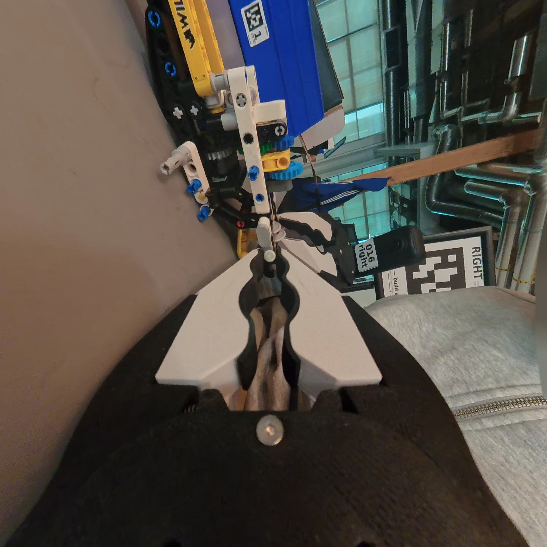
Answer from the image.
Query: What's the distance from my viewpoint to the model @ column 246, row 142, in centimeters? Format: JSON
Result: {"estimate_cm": 12.0}
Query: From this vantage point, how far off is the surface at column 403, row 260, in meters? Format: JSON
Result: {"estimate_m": 0.261}
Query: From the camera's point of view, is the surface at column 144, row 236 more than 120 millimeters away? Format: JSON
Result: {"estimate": false}
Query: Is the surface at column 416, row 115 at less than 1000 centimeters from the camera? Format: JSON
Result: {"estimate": true}
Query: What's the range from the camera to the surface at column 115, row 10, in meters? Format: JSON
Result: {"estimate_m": 0.101}
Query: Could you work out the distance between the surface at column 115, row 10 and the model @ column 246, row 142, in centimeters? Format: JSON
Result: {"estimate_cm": 7.5}
